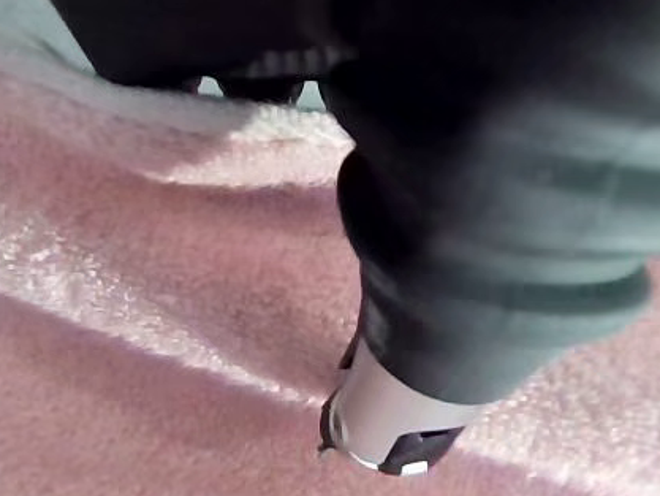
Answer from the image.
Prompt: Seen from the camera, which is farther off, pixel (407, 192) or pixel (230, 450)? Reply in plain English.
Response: Pixel (230, 450) is further.

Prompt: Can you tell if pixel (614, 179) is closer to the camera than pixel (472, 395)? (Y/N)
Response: Y

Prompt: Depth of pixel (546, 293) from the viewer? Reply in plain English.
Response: Pixel (546, 293) sits about 6.9 centimetres away.

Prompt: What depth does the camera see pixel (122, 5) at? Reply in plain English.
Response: About 8.8 centimetres.

